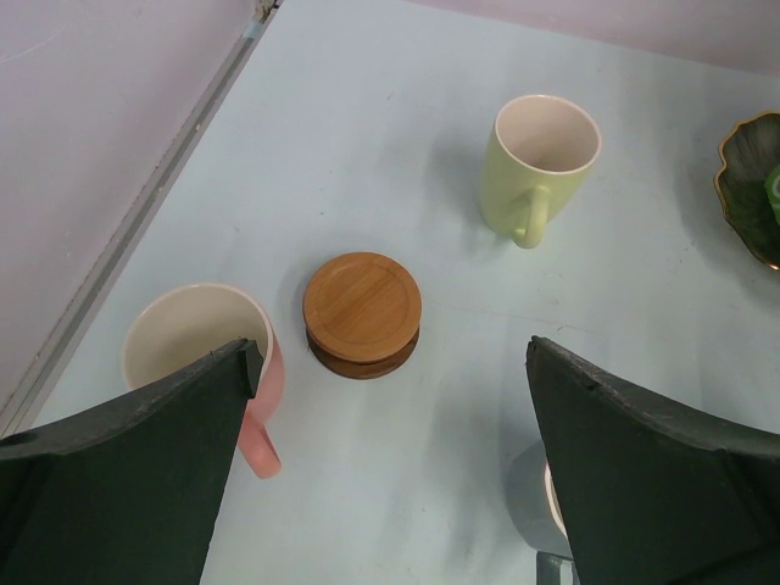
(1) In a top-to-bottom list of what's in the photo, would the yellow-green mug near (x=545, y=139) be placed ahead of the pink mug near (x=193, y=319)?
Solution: yes
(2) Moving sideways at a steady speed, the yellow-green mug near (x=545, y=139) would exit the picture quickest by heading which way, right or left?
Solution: right
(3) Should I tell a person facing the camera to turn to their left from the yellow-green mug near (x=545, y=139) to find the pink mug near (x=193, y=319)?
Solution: no
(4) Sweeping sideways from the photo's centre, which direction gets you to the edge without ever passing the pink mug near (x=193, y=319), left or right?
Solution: right
